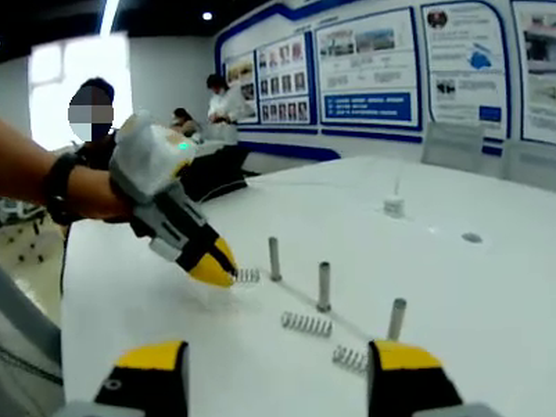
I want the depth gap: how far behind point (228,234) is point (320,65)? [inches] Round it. 89 in
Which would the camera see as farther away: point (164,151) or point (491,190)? Point (491,190)
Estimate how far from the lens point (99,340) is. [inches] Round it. 10 in
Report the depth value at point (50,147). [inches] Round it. 134 in
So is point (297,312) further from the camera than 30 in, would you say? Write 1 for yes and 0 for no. 0
